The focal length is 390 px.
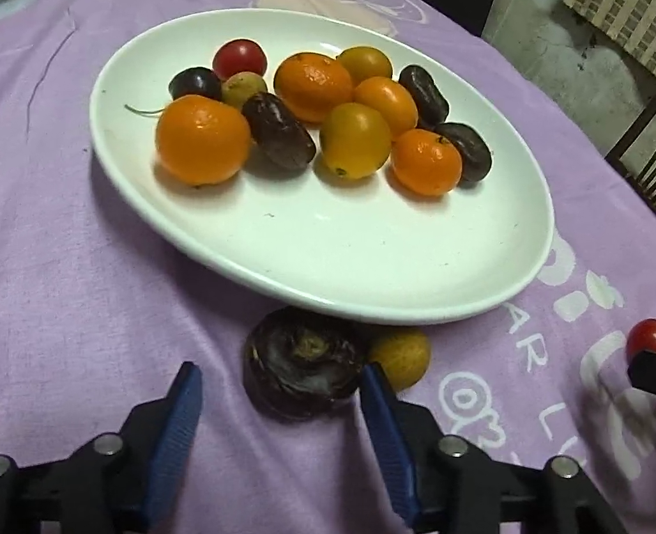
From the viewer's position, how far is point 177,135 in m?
0.14

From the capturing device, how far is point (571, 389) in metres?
0.17

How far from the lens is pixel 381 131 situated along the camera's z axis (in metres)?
0.18

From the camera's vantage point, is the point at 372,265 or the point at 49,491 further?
the point at 372,265

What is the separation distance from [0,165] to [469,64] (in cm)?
43.5

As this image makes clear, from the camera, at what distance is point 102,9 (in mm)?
275

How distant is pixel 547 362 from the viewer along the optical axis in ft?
0.58

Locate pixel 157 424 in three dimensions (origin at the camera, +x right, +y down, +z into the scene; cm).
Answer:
(-3.9, 3.7, 8.0)

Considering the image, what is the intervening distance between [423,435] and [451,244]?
126mm

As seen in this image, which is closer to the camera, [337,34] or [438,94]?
[438,94]

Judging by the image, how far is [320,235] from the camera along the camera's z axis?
6.72 inches

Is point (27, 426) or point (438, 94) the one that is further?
point (438, 94)

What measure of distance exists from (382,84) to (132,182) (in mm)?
152

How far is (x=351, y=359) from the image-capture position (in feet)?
0.42

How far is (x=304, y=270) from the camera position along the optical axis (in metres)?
0.16

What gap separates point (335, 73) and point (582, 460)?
0.24 metres

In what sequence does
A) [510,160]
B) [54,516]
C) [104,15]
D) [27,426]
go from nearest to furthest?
[54,516]
[27,426]
[510,160]
[104,15]

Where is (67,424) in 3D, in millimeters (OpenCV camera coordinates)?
(-82, 51, 98)

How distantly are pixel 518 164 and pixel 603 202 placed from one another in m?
0.15

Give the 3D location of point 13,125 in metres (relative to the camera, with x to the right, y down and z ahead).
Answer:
(-0.174, -0.082, 0.158)

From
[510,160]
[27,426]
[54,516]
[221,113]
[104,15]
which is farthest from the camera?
[104,15]

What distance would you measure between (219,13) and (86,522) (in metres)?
0.29

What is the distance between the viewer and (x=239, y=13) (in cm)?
23.6
